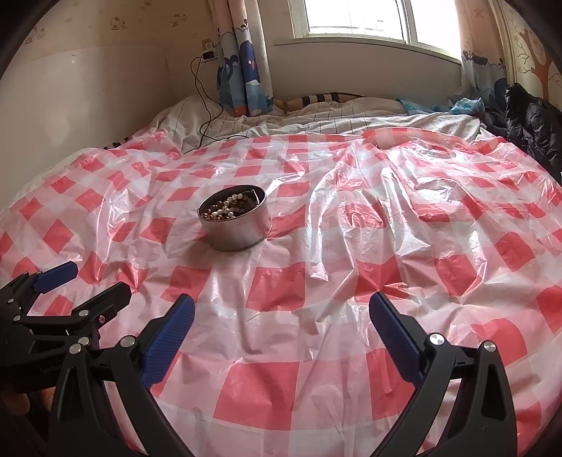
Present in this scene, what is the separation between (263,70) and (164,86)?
2.032 ft

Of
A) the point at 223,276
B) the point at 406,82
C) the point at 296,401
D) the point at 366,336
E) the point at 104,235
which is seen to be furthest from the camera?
the point at 406,82

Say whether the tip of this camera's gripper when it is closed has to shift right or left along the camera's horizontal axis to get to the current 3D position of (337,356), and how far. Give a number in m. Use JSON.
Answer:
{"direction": "right", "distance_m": 0.040}

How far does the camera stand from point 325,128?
669 mm

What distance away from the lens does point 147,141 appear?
58.3 centimetres

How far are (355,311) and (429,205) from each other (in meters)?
0.21

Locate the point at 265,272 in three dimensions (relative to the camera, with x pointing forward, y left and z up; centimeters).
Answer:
(23.2, 1.8, -3.9)

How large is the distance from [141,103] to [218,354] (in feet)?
3.87

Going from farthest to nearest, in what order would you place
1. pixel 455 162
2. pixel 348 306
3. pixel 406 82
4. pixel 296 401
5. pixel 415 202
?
1. pixel 406 82
2. pixel 455 162
3. pixel 415 202
4. pixel 348 306
5. pixel 296 401

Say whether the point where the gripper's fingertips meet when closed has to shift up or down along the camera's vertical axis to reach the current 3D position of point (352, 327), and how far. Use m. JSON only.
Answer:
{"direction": "down", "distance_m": 0.039}

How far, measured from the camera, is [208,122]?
0.79 metres

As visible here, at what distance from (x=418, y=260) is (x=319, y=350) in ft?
0.49

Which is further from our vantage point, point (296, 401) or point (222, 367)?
point (222, 367)

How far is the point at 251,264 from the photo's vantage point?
0.24 meters

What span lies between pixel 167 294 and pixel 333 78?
45.55 inches

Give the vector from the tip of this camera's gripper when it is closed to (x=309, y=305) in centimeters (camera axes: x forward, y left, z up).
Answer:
(5.6, -2.3, -2.5)

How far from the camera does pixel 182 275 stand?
24.9 cm

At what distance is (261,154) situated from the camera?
557 mm

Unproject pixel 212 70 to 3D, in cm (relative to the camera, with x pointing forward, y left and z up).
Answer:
(86.8, 37.7, 89.0)

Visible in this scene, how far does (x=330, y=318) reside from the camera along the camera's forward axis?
173 mm

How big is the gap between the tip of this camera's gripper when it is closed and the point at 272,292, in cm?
8.2

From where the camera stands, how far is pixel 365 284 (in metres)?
0.20

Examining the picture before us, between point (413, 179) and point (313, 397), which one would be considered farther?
point (413, 179)

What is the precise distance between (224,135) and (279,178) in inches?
20.13

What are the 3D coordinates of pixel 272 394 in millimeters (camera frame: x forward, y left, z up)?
(123, 7, -112)

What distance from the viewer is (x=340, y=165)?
16.32 inches
